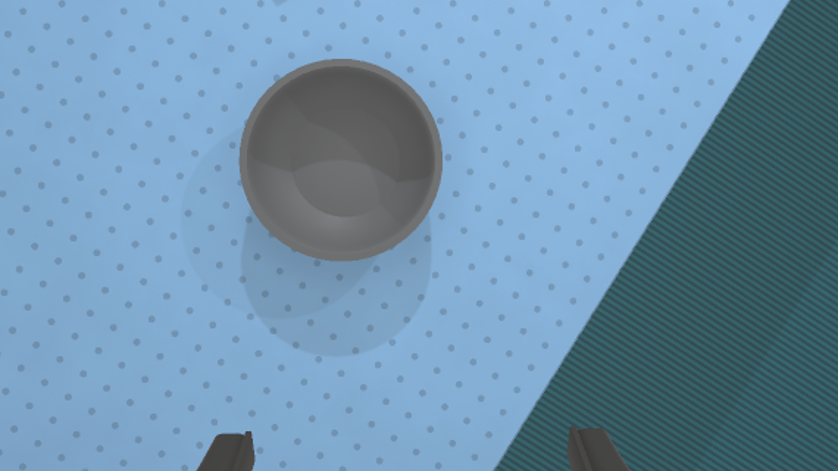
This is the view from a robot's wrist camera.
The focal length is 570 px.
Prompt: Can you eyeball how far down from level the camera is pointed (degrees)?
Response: 84

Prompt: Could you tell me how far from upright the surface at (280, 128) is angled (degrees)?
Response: 42

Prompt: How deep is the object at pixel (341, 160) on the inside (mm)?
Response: 35

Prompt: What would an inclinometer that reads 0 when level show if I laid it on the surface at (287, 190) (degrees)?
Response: 40

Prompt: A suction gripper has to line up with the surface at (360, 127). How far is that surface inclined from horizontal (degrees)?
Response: 0

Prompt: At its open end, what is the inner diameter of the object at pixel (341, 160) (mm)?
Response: 110

